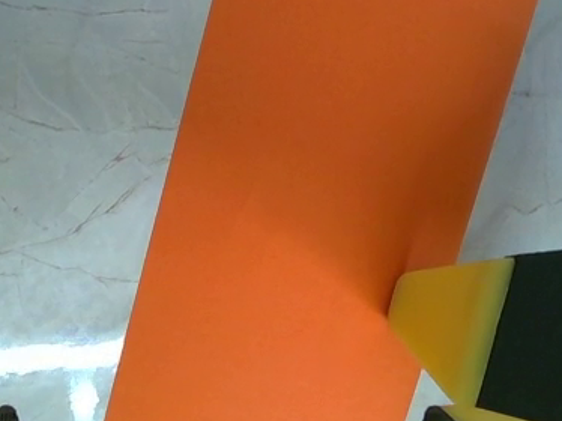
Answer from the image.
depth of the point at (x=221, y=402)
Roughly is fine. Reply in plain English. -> Along the camera's viewing axis, the point at (x=221, y=402) is 17cm out.
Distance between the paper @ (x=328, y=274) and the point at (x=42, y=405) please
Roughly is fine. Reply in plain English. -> Taking depth into account, the paper @ (x=328, y=274) and the point at (x=42, y=405) are 9cm apart.
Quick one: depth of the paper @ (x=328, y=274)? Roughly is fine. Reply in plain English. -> The distance between the lens and the paper @ (x=328, y=274) is 18cm.
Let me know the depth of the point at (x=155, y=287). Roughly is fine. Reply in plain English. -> The point at (x=155, y=287) appears at a camera distance of 15cm.
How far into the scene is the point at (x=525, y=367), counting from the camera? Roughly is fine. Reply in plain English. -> The depth of the point at (x=525, y=367) is 13cm.
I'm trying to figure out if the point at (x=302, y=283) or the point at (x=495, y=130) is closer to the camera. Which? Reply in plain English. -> Looking at the point at (x=302, y=283) and the point at (x=495, y=130), what sits nearer the lens is the point at (x=302, y=283).
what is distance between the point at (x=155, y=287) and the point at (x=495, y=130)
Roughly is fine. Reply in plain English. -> The segment joining the point at (x=155, y=287) and the point at (x=495, y=130) has a length of 15cm.
